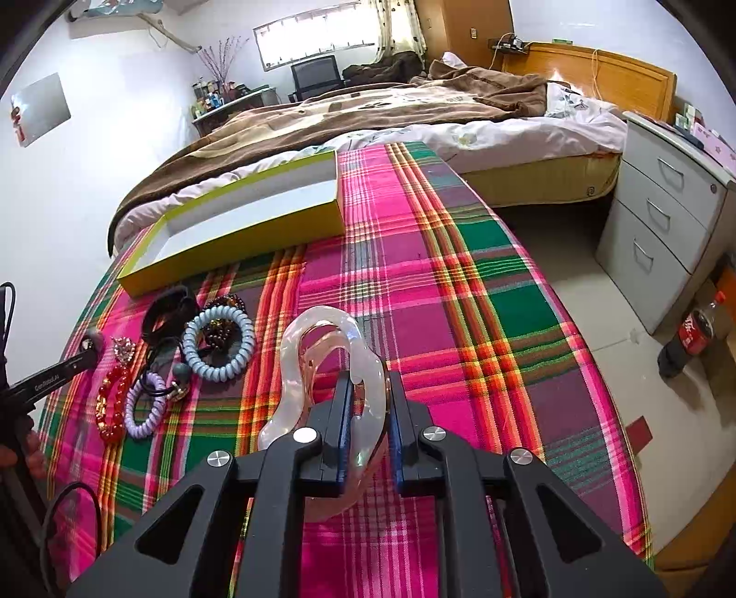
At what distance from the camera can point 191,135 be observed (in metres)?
1.842

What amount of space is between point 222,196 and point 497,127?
69.4cm

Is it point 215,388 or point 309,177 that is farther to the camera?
point 309,177

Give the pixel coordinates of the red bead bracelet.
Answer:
(111, 405)

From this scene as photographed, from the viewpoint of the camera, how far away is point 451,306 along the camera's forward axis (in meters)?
0.170

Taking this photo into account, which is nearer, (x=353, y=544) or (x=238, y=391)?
(x=353, y=544)

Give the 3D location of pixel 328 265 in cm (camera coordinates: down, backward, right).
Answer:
(-3.4, -21.7, -2.9)

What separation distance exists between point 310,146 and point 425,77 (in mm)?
1713

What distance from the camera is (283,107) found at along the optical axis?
1522 millimetres

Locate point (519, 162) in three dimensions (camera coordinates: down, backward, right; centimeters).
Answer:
(-39.7, -61.0, 41.4)

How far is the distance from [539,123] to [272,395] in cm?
91.1

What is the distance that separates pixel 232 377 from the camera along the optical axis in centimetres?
15.9

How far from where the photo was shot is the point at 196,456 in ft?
0.424

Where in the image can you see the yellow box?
[258,216]

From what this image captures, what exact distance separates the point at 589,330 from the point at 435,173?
702 millimetres

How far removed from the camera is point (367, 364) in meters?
0.112

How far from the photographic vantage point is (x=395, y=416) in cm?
9.0

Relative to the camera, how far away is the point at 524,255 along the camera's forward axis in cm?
18.6

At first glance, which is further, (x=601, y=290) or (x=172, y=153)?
(x=172, y=153)
